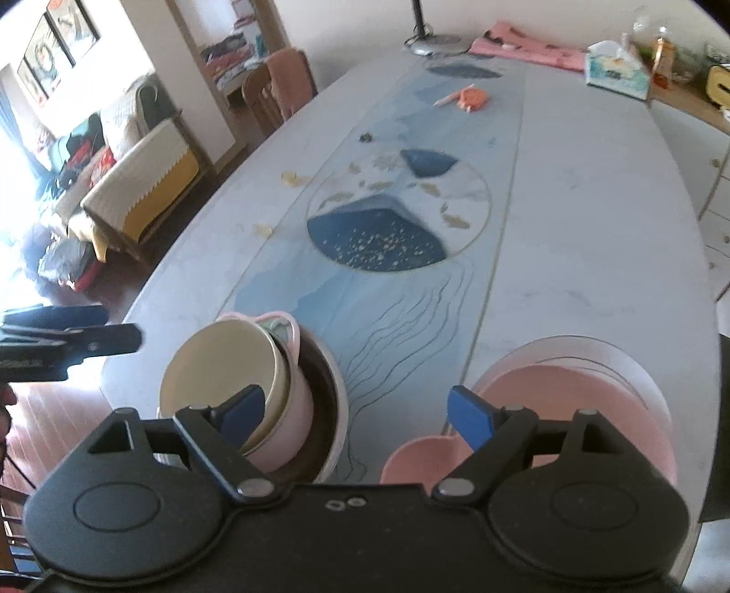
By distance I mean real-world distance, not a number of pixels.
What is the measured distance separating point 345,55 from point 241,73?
8.501 ft

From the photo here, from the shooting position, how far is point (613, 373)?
0.771 feet

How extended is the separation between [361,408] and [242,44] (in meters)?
4.232

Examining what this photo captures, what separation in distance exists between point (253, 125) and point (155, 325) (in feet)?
9.016

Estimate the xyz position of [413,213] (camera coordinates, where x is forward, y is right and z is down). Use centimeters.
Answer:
(42.2, 6.9, -12.6)

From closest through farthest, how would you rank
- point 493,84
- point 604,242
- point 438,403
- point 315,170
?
point 438,403, point 604,242, point 315,170, point 493,84

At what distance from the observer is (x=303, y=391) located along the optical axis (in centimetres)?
25.8

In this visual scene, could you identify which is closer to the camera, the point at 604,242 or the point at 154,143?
the point at 604,242

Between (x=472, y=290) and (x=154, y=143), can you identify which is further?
(x=154, y=143)

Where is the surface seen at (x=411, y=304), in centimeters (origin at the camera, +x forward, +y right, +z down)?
(35.1, 5.4, -0.7)

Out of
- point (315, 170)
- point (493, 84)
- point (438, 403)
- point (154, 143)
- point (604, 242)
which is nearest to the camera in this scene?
point (438, 403)

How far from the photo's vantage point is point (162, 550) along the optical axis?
35 millimetres

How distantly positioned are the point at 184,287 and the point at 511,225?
45.5cm

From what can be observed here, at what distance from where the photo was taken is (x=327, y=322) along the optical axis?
36.4 cm

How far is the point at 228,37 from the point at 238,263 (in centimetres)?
417.2

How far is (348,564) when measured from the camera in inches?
1.55

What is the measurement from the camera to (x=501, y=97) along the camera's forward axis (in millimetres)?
553

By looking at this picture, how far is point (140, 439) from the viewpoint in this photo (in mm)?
65

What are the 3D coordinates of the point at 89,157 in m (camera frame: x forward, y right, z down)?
(1.876, -2.177, -1.242)

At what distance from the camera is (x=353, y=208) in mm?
453

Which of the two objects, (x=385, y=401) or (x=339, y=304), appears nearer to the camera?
(x=385, y=401)

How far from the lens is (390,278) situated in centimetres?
37.6

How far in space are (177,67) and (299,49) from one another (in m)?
1.101
